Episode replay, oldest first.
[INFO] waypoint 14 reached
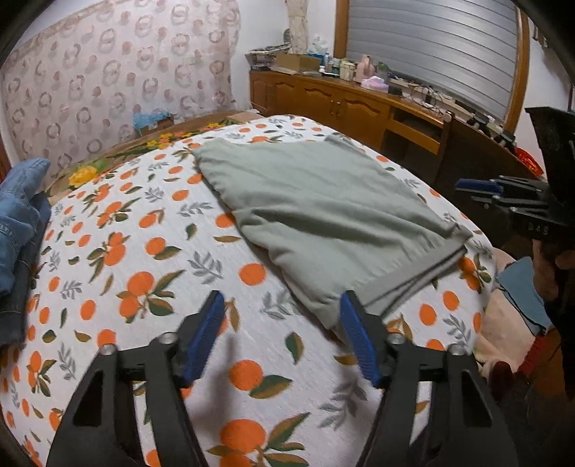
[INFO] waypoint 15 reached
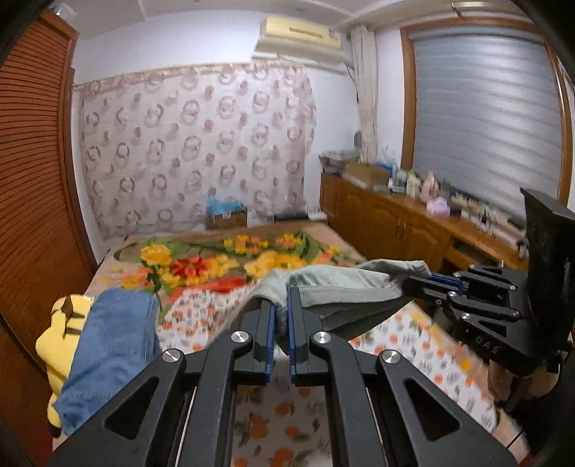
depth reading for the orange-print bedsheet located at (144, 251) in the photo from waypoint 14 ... 18 cm
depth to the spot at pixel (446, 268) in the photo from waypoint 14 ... 17 cm
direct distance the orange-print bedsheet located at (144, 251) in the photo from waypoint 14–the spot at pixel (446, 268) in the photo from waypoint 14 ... 28 cm
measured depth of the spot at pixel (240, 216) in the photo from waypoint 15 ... 184 cm
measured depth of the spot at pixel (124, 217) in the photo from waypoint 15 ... 165 cm
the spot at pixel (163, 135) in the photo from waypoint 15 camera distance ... 152 cm
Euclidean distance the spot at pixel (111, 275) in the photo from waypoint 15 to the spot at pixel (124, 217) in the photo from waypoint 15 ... 108 cm
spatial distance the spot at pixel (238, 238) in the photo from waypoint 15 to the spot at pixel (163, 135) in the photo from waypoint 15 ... 115 cm
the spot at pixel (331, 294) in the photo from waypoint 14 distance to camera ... 14 cm
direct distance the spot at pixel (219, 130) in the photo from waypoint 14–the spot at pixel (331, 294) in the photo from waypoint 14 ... 35 cm
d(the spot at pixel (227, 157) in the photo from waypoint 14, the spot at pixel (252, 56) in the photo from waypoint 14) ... 212 cm
